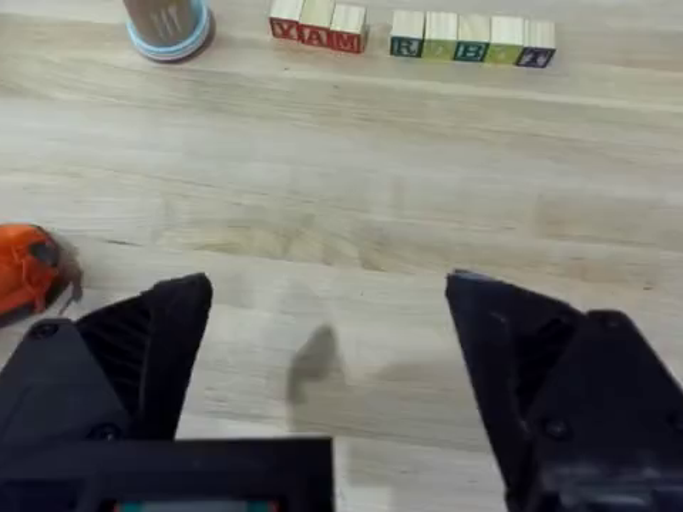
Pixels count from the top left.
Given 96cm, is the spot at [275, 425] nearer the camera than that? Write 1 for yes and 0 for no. 1
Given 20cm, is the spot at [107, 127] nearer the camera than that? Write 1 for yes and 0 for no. 0
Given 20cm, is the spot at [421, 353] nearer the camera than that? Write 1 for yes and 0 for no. 0
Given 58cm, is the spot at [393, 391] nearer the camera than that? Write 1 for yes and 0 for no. 1
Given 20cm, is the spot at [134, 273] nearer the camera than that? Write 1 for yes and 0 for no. 0
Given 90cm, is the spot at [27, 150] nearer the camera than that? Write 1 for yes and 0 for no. 1
